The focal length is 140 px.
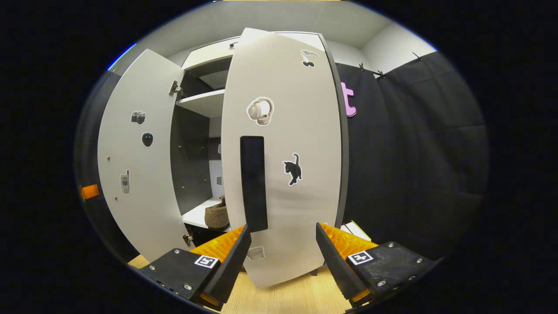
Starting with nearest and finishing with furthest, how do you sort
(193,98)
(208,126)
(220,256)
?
(220,256)
(193,98)
(208,126)

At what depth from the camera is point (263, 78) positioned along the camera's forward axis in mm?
272

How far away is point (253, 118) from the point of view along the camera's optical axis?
0.274 metres

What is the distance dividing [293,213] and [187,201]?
1.338ft

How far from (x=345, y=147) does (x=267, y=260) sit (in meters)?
0.402

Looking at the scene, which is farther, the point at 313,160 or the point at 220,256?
the point at 313,160

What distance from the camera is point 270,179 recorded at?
0.926ft

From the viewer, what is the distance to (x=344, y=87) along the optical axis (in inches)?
29.30

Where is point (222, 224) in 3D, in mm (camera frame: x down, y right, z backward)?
(195, -153, -316)

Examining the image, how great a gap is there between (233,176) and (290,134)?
0.153 m

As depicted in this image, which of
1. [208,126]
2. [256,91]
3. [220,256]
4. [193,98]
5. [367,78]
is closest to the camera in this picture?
[220,256]

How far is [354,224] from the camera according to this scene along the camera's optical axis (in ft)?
1.413

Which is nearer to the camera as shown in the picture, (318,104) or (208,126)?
(318,104)

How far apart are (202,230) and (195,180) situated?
25.0 centimetres

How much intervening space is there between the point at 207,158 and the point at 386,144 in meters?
1.084

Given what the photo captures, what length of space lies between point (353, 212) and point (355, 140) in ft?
1.710

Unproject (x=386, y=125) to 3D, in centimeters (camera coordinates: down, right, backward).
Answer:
(-28.1, 75.7, -74.1)

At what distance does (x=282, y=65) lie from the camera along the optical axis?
27.2cm

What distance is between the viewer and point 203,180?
0.559 m

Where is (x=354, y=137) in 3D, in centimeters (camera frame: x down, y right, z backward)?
(-15.8, 45.6, -75.5)

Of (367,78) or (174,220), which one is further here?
(367,78)

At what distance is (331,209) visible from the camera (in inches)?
11.79

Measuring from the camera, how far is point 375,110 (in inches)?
29.40
